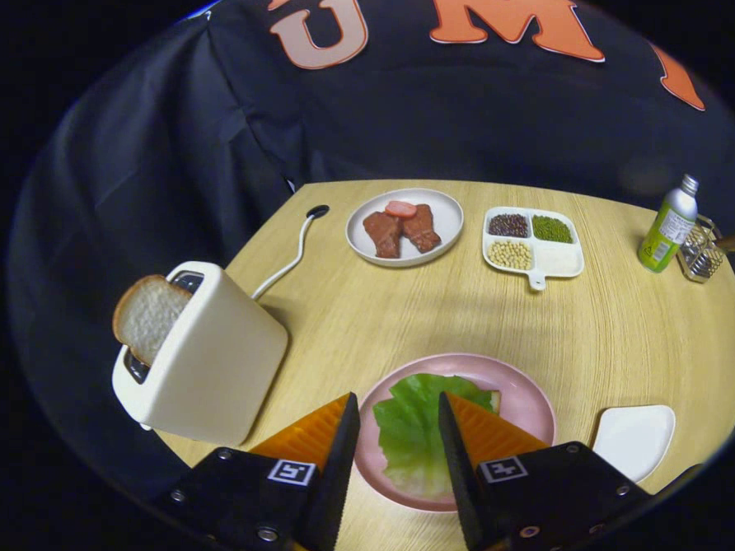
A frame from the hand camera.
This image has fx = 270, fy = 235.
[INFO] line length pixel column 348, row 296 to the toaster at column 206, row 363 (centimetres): 23.6
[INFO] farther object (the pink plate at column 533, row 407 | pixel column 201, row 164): pixel column 201, row 164
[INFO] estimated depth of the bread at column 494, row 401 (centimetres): 21.5
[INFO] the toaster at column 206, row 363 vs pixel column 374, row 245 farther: pixel column 374, row 245
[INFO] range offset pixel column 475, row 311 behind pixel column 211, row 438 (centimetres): 11.1
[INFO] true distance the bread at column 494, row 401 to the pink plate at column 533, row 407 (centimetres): 4.3
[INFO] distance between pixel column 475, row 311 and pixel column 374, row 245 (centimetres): 21.1
